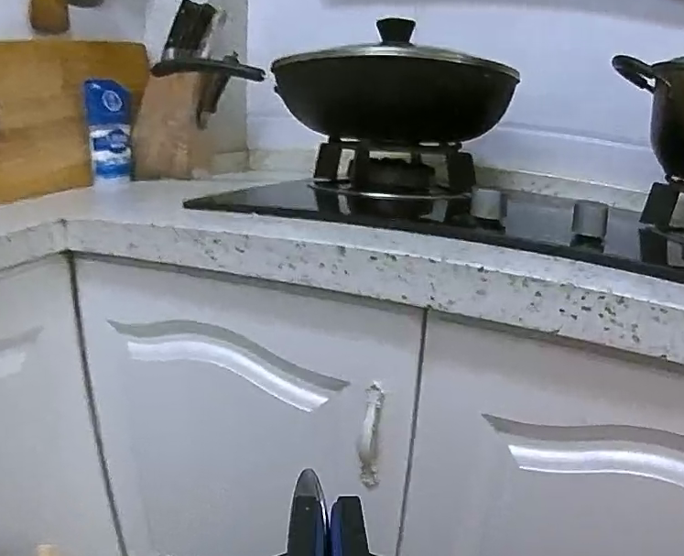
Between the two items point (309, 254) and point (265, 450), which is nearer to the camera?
point (309, 254)

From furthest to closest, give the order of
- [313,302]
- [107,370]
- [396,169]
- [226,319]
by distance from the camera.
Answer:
[396,169], [107,370], [226,319], [313,302]

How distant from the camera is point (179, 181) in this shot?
3.075 ft

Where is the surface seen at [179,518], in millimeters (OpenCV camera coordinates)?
(-221, 321, 690)

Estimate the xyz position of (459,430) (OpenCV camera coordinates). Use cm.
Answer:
(10.3, 13.0, 46.9)

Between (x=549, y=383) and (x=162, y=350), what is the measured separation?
417 millimetres

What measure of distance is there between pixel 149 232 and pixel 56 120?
49.6cm

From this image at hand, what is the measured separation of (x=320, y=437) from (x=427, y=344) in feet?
0.503

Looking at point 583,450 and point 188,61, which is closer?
point 583,450

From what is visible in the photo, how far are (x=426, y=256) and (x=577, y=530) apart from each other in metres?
0.275

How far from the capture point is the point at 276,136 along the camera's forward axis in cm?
114.2

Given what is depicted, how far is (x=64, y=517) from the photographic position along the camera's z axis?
26.51 inches

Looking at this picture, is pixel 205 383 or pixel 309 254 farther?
pixel 205 383

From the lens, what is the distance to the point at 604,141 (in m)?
0.860

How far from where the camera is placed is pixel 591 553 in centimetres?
42.7

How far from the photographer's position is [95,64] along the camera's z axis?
926 millimetres

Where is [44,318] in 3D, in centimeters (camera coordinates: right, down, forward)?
(-36.4, 3.9, 62.5)

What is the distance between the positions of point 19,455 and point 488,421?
1.838 feet

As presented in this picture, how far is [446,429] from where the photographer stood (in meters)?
0.474

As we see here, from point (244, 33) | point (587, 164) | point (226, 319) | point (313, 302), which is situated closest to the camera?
point (313, 302)

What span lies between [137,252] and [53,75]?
20.59 inches

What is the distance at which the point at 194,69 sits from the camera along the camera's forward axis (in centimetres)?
77.5

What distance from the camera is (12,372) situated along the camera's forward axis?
1.924ft
